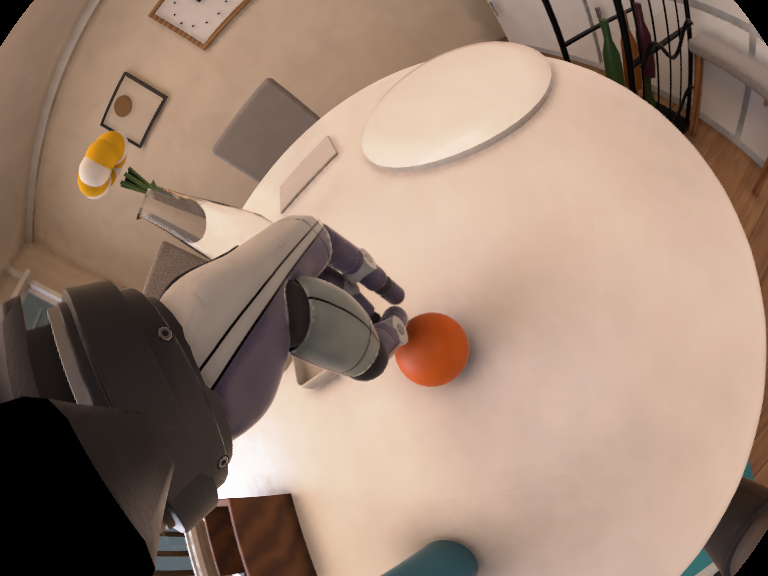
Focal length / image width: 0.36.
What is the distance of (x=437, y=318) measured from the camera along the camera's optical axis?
186 millimetres

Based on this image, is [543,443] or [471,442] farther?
[471,442]

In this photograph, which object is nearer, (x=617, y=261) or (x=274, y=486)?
(x=617, y=261)

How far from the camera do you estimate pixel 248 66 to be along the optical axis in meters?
1.293

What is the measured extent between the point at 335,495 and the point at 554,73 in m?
0.579

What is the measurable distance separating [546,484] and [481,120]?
35.1 cm

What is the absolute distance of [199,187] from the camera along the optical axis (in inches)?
71.52

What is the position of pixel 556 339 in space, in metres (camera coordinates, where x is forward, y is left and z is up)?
(0.167, -0.124, -0.037)

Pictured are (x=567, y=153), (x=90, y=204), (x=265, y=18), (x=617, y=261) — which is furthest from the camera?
(x=90, y=204)

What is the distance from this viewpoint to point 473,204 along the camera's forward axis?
254mm

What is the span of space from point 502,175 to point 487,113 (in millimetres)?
89

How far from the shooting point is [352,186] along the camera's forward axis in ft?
1.336

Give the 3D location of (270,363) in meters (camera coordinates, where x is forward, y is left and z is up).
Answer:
(0.064, 0.029, -0.019)

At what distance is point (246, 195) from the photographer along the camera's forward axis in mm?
2053

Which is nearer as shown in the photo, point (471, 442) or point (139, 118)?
point (471, 442)

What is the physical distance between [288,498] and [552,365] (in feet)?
1.067

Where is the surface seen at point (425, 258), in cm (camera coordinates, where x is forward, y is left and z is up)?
(26.8, -4.1, 2.9)

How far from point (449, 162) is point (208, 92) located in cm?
208.6

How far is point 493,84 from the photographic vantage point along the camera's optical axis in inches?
10.52

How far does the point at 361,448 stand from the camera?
23.1cm

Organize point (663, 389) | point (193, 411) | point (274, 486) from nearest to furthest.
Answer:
1. point (193, 411)
2. point (663, 389)
3. point (274, 486)

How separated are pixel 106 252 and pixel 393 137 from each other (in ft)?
10.353

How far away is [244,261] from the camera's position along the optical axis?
0.071 metres
